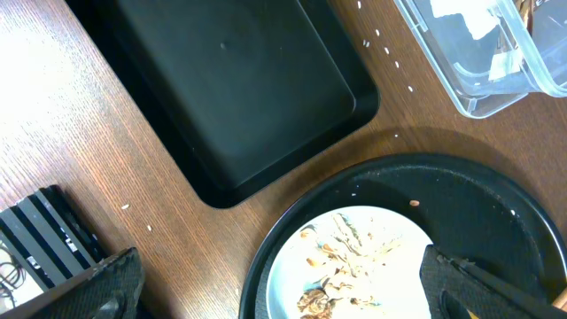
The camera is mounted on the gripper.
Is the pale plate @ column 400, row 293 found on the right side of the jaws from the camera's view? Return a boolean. true
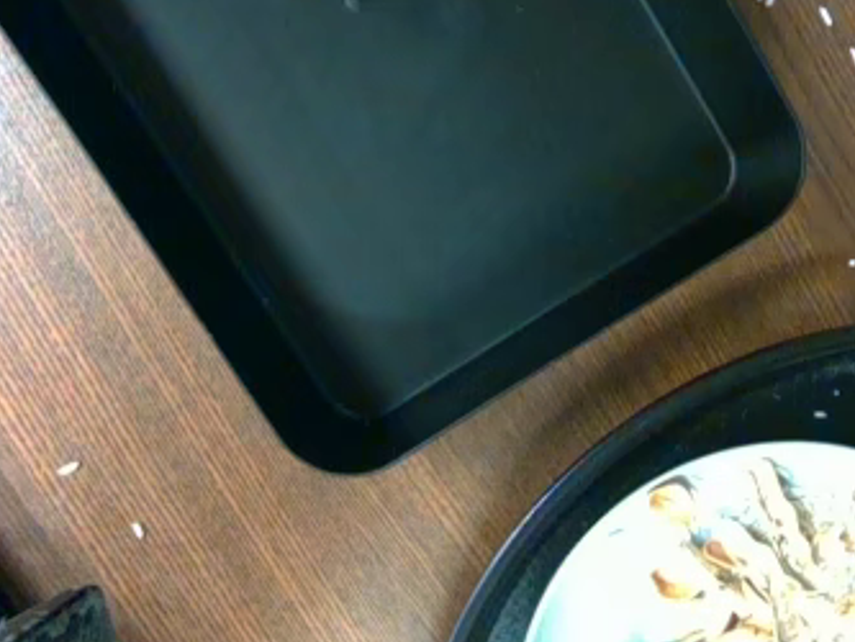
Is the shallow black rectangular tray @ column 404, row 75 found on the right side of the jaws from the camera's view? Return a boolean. false
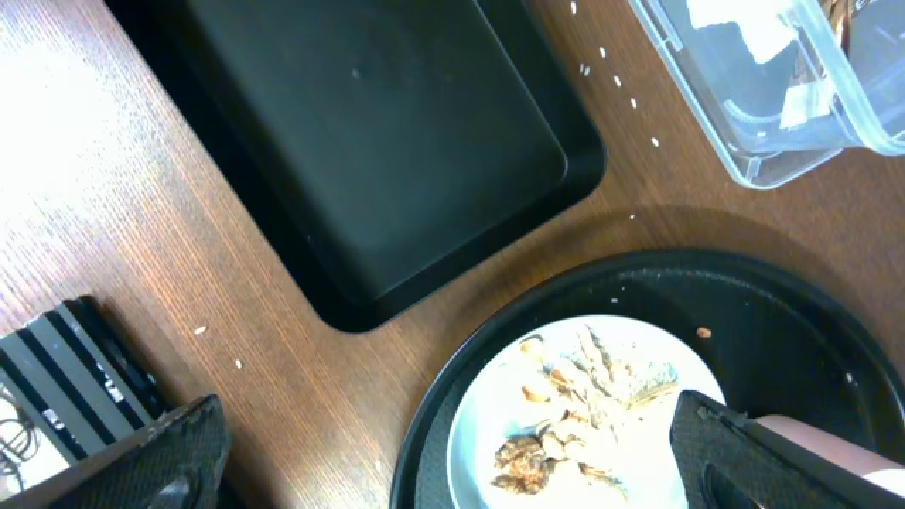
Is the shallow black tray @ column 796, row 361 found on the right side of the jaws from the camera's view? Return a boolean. true
